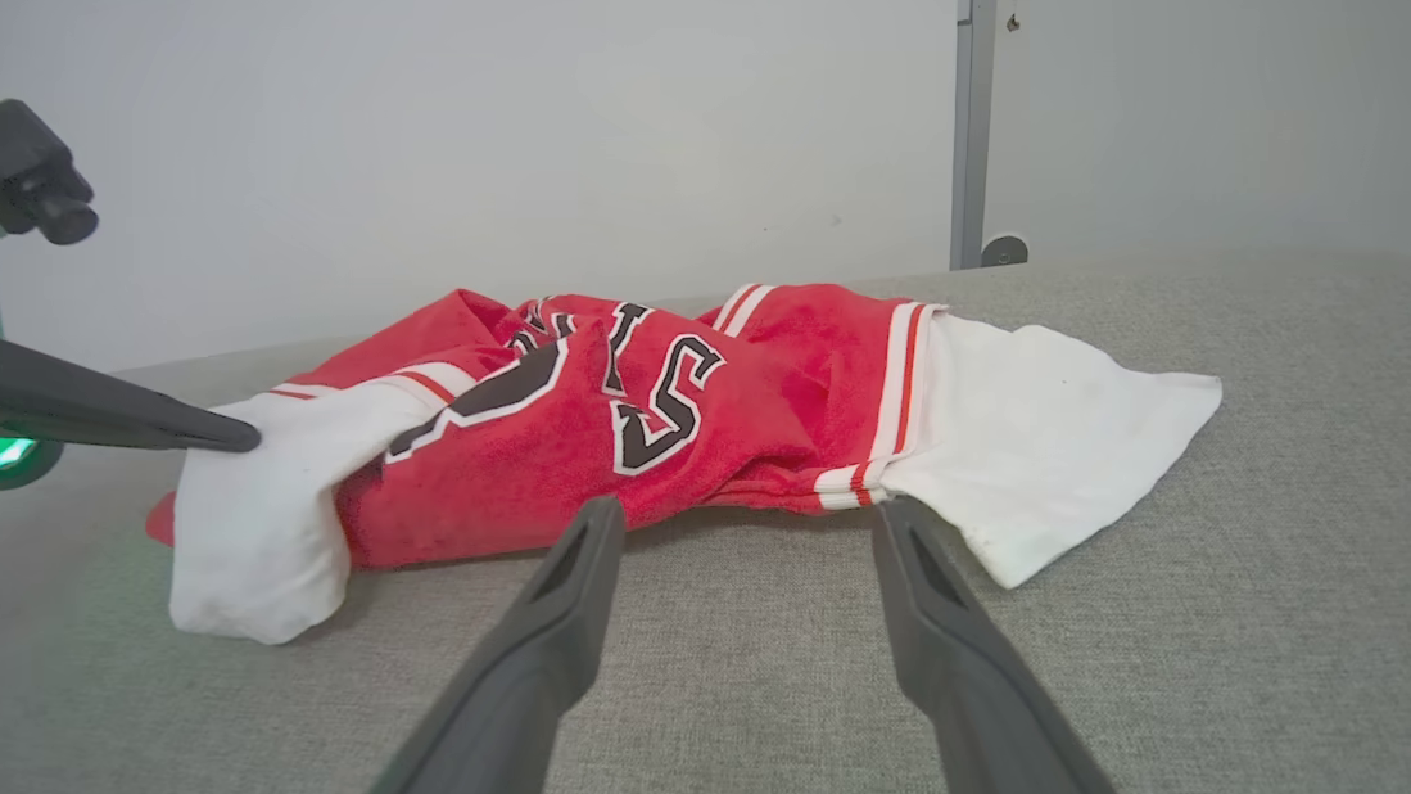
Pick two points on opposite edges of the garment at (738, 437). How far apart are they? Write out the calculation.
True size ≈ 36.7 cm
Edge pixels: (181, 481), (1218, 401)
Size in pixels = √((1218 − 181)² + (481 − 401)²) = 1040 px
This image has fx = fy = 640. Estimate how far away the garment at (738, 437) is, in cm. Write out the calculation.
Distance from the camera = focal length × true size ÷ size in pixels = 640 × 36.7 ÷ 1040 = 22.6 cm
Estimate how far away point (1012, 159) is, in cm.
58.4
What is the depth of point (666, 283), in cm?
62.4
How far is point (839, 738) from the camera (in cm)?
16.6
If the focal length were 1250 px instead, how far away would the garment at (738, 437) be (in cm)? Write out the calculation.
Distance from the camera = focal length × true size ÷ size in pixels = 1250 × 36.7 ÷ 1040 = 44.1 cm
